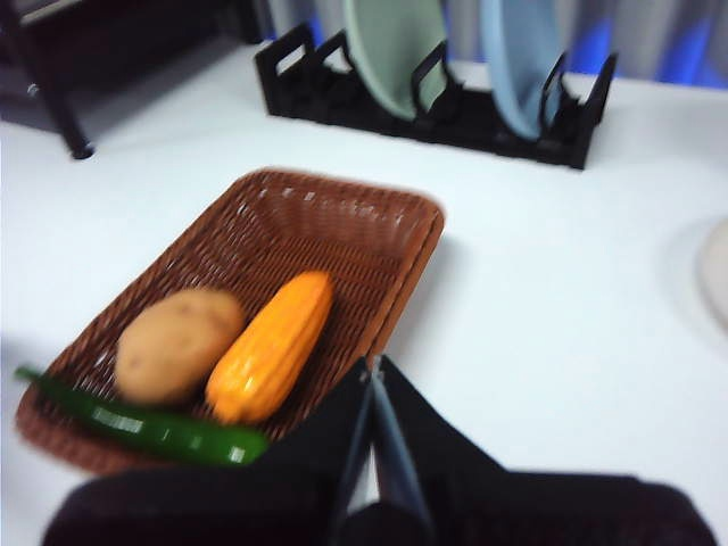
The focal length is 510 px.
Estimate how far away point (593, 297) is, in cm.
41.8
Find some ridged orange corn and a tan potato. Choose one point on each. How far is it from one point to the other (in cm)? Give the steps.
Ridged orange corn: at (254, 375), depth ~ 31.2 cm
Tan potato: at (178, 338), depth ~ 32.8 cm
Offset across the image ~ 5.6 cm
Depth offset = 32.8 - 31.2 = 1.6 cm
Distance = sqrt(offset across the image**2 + depth offset**2) = sqrt(5.6**2 + 1.6**2) = 5.8 cm
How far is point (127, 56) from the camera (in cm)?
67.2
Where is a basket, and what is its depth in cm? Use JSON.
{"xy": [281, 224], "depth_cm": 48.2}
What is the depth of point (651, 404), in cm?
34.7
